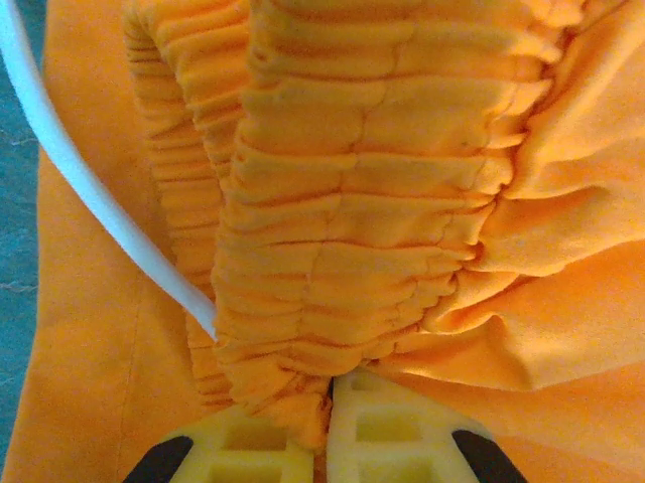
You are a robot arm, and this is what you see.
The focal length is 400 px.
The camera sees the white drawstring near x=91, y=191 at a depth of 0.081 meters.
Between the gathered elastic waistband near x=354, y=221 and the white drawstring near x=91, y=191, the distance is 0.055 meters.
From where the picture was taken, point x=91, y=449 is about 0.099 meters away.
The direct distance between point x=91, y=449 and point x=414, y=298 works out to 0.090 meters.
